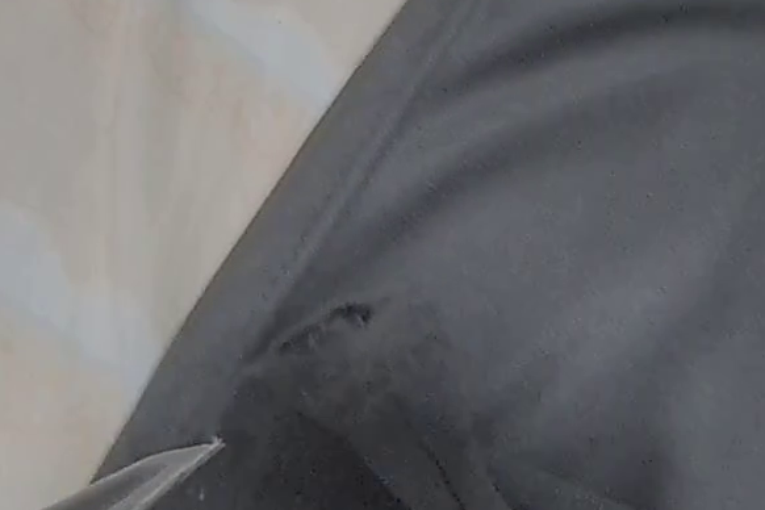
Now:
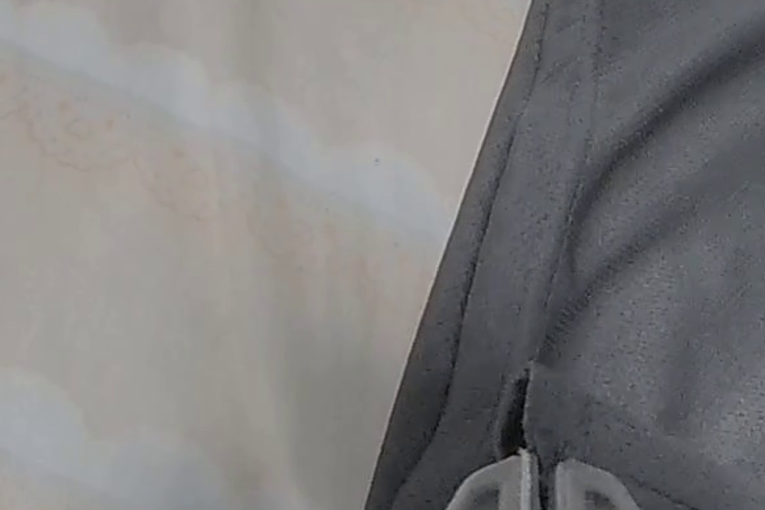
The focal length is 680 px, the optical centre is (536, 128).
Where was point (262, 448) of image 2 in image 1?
[104, 246]
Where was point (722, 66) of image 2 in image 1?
[632, 16]
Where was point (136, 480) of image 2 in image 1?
out of view
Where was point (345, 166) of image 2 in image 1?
[248, 20]
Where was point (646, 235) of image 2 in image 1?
[519, 143]
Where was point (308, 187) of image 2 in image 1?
[210, 30]
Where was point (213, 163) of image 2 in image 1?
out of view
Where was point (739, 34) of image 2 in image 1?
out of view
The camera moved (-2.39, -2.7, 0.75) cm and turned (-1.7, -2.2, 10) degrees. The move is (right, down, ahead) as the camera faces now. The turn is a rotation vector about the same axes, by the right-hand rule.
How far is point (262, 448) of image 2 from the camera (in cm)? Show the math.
Match in image 1: (104, 246)
Lens distortion: too large to triangulate
Depth by eye: about 11.7 cm
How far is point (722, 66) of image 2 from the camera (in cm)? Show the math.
Match in image 1: (632, 16)
Lens distortion: small
Corrected for the turn = (632, 16) rotated by (1.7, 2.2, -10) degrees = (636, -23)
Shift in y = -23 - 66 = -89 px
Pixels from centre = -23 - 128 = -151 px
Depth = (focal length * move down - pixels from centre * move ahead) / shift = (680 * (-2.7) - (-151) * 0.75) / (-89) = (-1836 - (-113.25)) / (-89) = -1722.75 / (-89) = 19.4 cm
